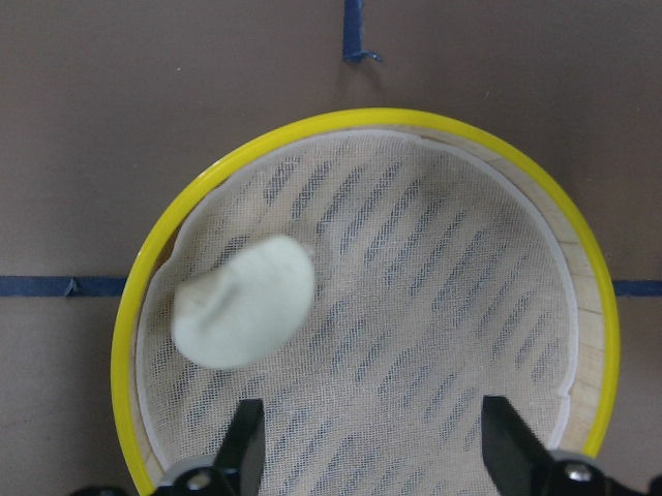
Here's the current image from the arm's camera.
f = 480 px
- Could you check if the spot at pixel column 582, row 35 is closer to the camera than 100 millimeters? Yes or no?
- No.
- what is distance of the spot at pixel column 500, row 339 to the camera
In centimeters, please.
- 24.6 centimeters.
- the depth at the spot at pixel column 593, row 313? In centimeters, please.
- 23.1 centimeters.
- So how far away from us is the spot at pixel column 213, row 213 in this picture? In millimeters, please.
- 210 millimeters.
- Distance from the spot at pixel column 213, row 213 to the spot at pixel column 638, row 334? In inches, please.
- 10.2 inches.
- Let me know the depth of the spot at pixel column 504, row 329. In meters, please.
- 0.246 meters.
